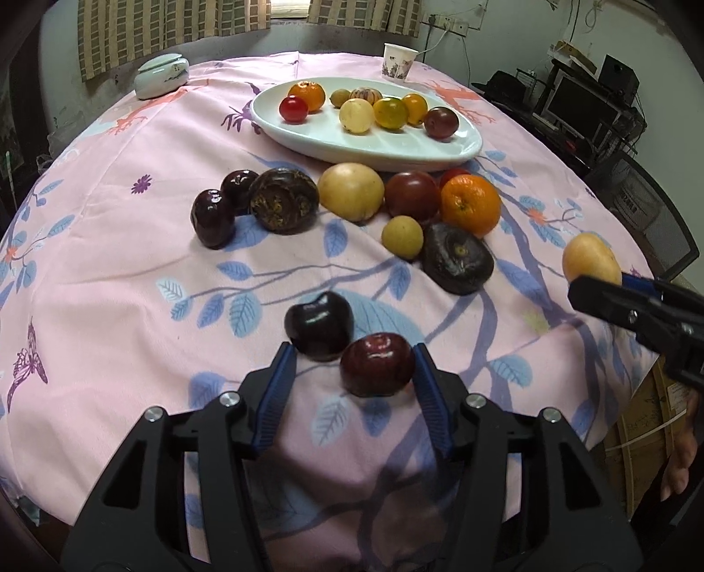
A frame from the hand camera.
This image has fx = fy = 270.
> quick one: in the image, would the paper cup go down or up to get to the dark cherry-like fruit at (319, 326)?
Down.
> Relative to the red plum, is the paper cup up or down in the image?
Up.
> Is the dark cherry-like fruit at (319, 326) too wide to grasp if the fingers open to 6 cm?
No.
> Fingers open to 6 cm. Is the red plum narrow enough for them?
Yes.
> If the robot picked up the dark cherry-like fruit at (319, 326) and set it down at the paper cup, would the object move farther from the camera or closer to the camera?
Farther.
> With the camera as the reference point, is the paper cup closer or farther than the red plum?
Farther.
